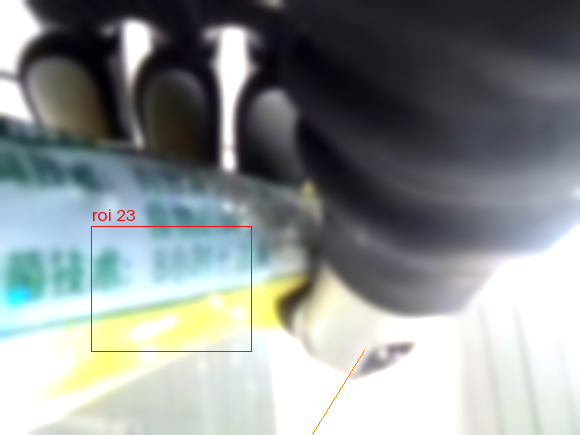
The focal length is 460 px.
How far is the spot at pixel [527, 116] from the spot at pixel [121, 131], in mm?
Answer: I'd say 84 millimetres.
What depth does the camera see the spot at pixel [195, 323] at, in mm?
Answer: I'd estimate 75 millimetres.
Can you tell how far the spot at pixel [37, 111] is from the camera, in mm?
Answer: Roughly 98 millimetres.
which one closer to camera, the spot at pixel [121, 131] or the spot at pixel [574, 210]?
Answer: Pretty sure it's the spot at pixel [574, 210].
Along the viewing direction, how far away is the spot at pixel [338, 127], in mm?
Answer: I'd say 63 millimetres.
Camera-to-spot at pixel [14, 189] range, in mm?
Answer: Close to 47 millimetres.
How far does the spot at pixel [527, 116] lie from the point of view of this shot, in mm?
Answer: Around 56 millimetres.
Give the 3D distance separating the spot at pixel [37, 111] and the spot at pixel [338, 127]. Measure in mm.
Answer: Looks like 73 millimetres.
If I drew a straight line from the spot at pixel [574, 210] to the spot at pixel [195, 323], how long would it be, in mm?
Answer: 60 millimetres or so.
